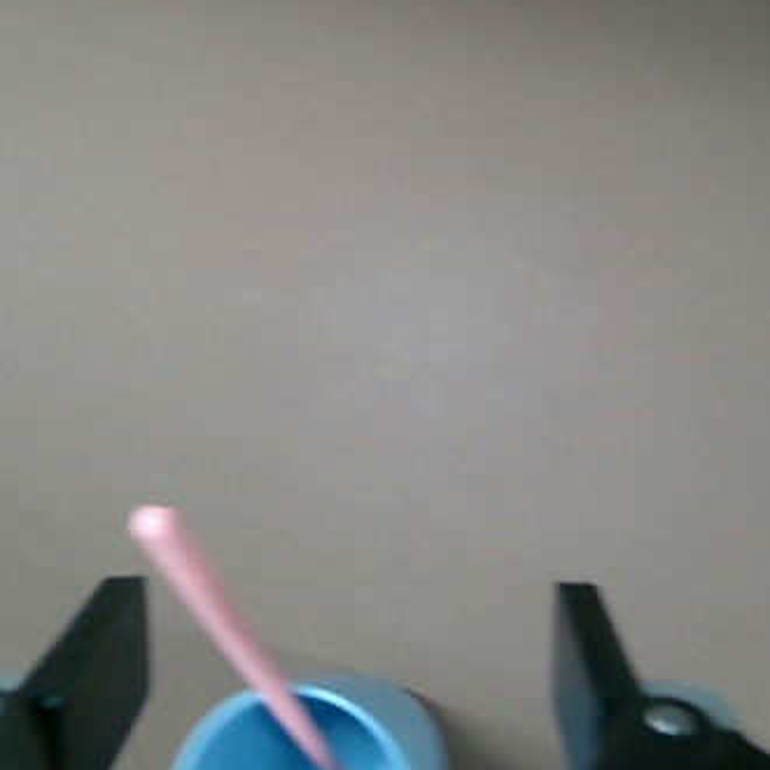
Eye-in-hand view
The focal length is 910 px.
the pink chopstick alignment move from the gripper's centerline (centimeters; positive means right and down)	[-3.5, -1.8]
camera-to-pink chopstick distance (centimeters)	16.0
